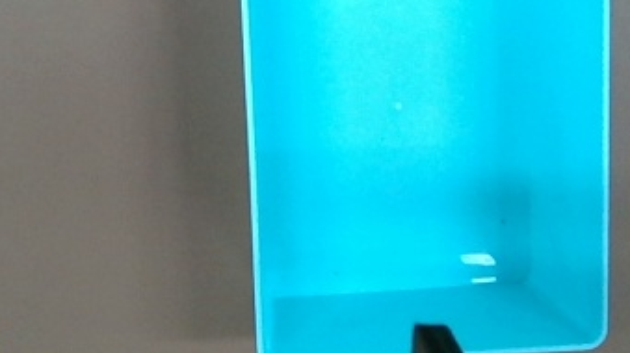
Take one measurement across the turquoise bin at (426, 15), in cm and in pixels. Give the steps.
Real size ≈ 25.5 cm
Opposite edges: (250, 128), (608, 114)
Apparent size = √((608 − 250)² + (128 − 114)²) = 358 px
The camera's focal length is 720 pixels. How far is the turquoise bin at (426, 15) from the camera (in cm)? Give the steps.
Distance = focal length × real size / apparent size = 720 × 25.5 / 358 = 51.3 cm
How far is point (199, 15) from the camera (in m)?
0.555
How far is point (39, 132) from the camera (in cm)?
55.8
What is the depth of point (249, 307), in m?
0.579
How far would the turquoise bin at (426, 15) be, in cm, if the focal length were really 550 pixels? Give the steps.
Distance = focal length × real size / apparent size = 550 × 25.5 / 358 = 39.2 cm
